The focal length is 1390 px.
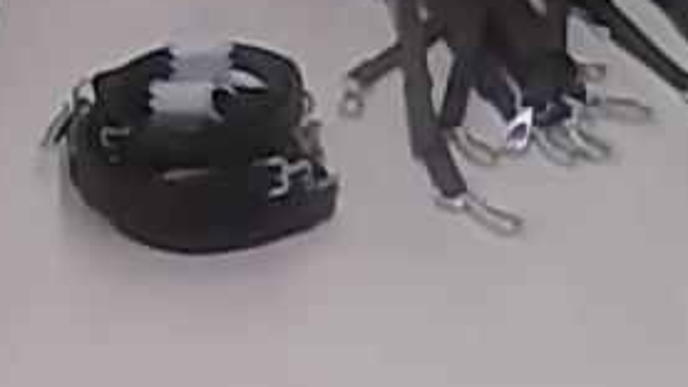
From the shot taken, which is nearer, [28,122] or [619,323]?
[619,323]

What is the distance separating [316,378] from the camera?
705 millimetres

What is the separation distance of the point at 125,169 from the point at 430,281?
180 mm

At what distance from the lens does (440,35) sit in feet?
3.23

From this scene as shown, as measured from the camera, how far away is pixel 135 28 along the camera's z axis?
1.13 metres

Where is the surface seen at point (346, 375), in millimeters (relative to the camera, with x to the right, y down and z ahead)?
(1, 92, 706)

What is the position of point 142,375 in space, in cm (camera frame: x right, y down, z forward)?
(-10.4, 9.5, 71.9)

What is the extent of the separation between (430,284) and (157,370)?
0.16 m

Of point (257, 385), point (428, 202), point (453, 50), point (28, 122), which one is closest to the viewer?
point (257, 385)

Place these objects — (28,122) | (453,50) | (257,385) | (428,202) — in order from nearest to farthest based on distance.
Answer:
(257,385)
(428,202)
(453,50)
(28,122)

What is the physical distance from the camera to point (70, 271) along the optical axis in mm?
777

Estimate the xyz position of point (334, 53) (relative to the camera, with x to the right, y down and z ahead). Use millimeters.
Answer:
(-7, -97, 967)

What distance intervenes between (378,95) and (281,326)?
0.24 metres

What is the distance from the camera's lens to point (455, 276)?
0.77 metres

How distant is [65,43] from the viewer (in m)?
1.18

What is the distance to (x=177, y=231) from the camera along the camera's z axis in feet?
2.55

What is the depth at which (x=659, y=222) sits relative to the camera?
0.81m

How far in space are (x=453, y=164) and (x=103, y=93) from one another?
22.1 centimetres

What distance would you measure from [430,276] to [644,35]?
34.0 centimetres

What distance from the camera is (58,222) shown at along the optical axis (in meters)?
0.80

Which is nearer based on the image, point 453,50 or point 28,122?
point 453,50

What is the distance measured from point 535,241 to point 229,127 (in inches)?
7.36
